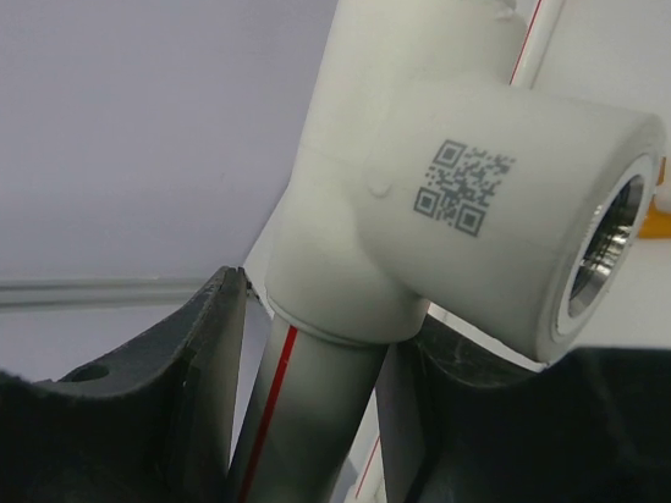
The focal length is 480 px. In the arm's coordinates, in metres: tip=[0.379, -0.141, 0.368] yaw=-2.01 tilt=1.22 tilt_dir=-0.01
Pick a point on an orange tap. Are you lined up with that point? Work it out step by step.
Orange tap: at (663, 226)
Going straight down, the gripper lands at: (633, 287)
Offset right in the picture ~ 0.027 m
Offset up in the picture ~ 0.045 m
Picture right, in the arm's axes = (cos(yaw), sin(yaw)) = (cos(-2.01), sin(-2.01)) = (-0.425, -0.905)
Picture up, in the arm's axes = (-sin(yaw), cos(yaw)) = (0.905, -0.425)
Move = offset right * picture right + offset up * picture up = 0.027 * (-0.425, -0.905) + 0.045 * (0.905, -0.425) = (0.029, -0.044) m
Goal = tip + move = (0.379, -0.141) + (0.029, -0.044) = (0.408, -0.185) m
Distance to move = sqrt(0.029**2 + (-0.044)**2) = 0.053 m
Lined up (within 0.02 m)? 0.053 >= 0.02, so no
